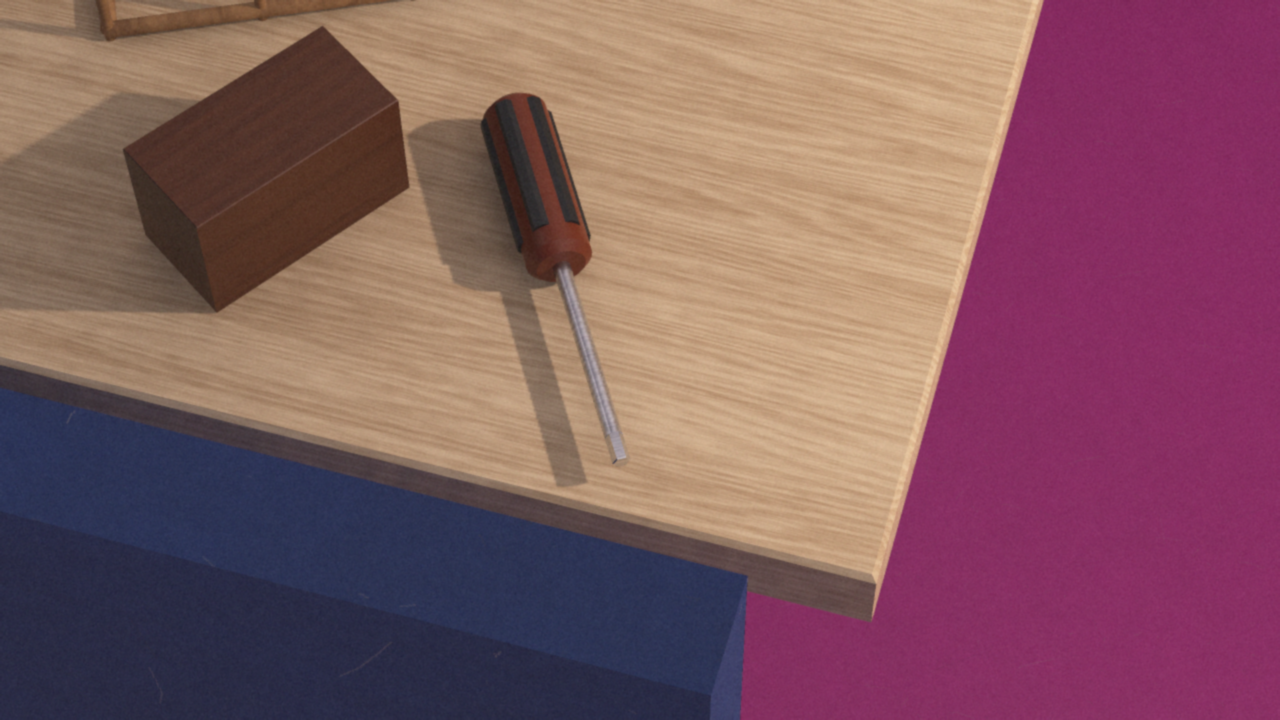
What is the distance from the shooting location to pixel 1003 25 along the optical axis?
3.285 ft

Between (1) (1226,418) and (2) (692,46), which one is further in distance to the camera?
(1) (1226,418)

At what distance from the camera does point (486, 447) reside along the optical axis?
2.966 ft

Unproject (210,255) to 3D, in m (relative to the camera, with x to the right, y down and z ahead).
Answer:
(-0.141, -0.034, 0.909)

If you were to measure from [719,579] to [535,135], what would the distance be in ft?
1.836

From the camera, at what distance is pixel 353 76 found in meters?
0.927

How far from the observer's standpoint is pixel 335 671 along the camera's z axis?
0.418 m

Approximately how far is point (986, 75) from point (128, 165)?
12.01 inches

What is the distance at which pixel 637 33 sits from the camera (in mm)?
1000

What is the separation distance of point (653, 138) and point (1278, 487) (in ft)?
3.030

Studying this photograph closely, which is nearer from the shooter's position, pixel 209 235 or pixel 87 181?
pixel 209 235

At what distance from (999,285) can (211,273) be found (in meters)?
1.035

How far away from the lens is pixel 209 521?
404 mm

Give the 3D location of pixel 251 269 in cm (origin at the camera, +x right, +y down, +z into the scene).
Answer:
(-13.1, -3.1, 93.0)

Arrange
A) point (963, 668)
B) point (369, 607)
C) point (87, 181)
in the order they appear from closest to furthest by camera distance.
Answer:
1. point (369, 607)
2. point (87, 181)
3. point (963, 668)

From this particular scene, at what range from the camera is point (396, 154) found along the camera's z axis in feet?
3.093

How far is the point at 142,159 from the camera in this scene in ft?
2.980
